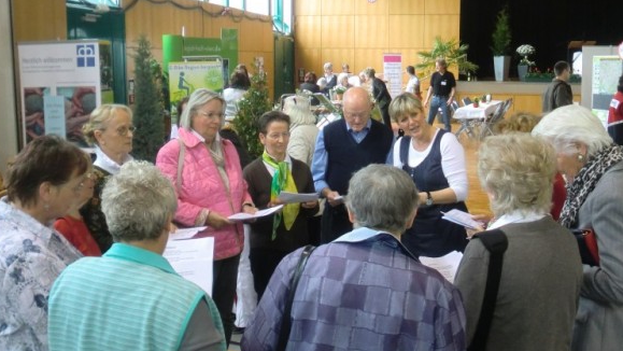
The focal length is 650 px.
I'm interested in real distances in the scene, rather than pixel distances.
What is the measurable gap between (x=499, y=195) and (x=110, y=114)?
1.68 m

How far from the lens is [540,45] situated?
18.6 m

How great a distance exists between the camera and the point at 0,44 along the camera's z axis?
20.3 feet

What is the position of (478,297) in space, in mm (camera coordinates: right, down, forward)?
(406, 297, 1582)

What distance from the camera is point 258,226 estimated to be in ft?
10.7

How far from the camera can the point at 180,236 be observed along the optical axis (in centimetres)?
257

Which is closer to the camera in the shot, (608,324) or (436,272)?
(436,272)

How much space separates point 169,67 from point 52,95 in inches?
63.4

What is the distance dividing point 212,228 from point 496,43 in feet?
48.8

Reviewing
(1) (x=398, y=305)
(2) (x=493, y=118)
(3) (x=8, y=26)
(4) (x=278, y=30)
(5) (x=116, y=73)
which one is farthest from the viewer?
(4) (x=278, y=30)

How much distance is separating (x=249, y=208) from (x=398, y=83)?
9773 mm

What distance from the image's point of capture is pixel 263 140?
11.1 ft

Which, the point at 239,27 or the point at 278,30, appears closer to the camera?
the point at 239,27

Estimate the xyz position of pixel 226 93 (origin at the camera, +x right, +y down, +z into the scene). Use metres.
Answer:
(-0.95, -0.92, 7.29)

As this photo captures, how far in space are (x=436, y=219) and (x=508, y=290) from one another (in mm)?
1481

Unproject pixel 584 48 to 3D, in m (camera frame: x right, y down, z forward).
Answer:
(3.90, -1.80, 9.12)

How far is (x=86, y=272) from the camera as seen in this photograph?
56.5 inches

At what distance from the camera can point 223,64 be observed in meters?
9.09

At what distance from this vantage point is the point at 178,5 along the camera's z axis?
36.2 ft

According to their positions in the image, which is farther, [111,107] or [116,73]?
[116,73]

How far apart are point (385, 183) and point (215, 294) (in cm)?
155

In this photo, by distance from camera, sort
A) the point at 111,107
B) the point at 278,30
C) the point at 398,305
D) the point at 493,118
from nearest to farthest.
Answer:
the point at 398,305
the point at 111,107
the point at 493,118
the point at 278,30

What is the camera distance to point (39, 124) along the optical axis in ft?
20.2
